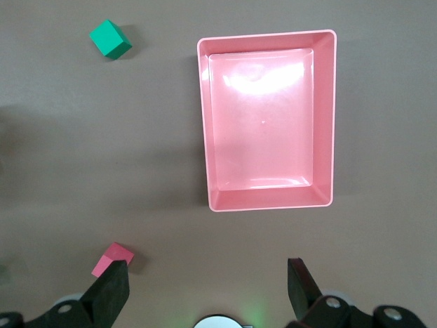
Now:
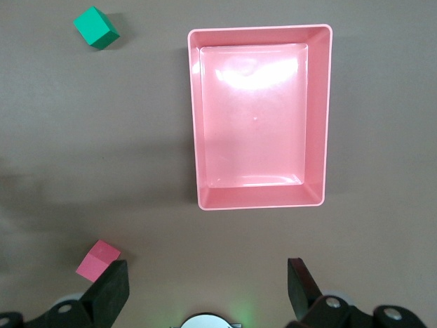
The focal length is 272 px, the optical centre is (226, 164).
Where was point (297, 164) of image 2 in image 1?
[305, 165]
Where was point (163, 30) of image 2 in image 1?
[173, 39]
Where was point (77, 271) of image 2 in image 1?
[93, 272]
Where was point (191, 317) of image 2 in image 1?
[203, 318]
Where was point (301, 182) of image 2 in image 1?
[310, 183]
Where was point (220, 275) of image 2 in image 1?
[231, 277]
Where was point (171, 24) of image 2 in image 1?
[181, 33]
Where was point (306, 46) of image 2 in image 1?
[311, 50]
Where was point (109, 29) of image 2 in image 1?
[122, 40]
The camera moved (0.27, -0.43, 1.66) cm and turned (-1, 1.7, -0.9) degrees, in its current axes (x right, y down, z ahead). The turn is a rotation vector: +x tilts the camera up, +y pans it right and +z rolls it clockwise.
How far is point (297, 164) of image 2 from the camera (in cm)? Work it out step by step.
Match in image 1: (305, 165)
Lens distortion: small
With the camera's turn undone = (305, 165) rotated by (1, -1.7, 0.9) degrees = (296, 161)
Shift in y = 161 − 164 = -3 px, too small to triangulate
Depth ≈ 59.9 cm
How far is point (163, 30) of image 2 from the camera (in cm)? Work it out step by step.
Match in image 1: (173, 39)
Lens distortion: small
With the camera's turn undone = (173, 39) rotated by (1, -1.7, 0.9) degrees = (166, 32)
Shift in x = 166 − 163 = 3 px, too small to triangulate
Depth ≈ 53.2 cm
